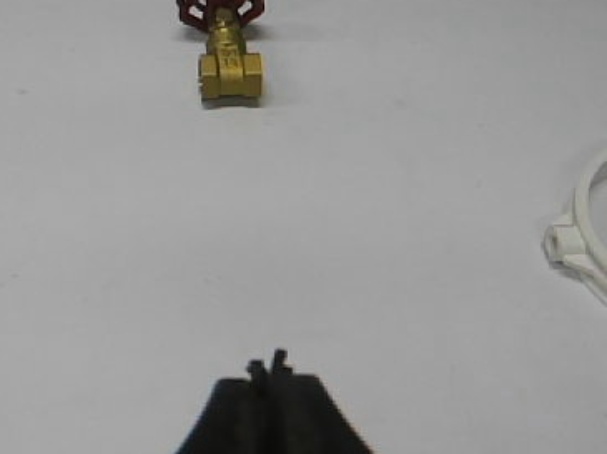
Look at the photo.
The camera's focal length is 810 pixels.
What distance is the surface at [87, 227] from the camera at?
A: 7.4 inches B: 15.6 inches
B: 15.6 inches
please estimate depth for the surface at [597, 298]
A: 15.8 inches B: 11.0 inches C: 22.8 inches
A: 15.8 inches
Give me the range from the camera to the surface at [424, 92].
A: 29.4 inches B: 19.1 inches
B: 19.1 inches
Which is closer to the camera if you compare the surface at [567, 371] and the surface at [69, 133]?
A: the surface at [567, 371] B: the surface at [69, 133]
A: the surface at [567, 371]
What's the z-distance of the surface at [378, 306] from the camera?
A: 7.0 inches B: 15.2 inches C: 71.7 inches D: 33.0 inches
B: 15.2 inches
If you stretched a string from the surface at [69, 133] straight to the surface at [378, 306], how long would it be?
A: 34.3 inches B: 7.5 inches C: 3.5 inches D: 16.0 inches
B: 7.5 inches
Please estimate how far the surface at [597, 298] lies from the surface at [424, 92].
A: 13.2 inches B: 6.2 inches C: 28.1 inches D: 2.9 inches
B: 6.2 inches
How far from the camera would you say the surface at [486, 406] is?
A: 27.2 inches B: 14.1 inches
B: 14.1 inches
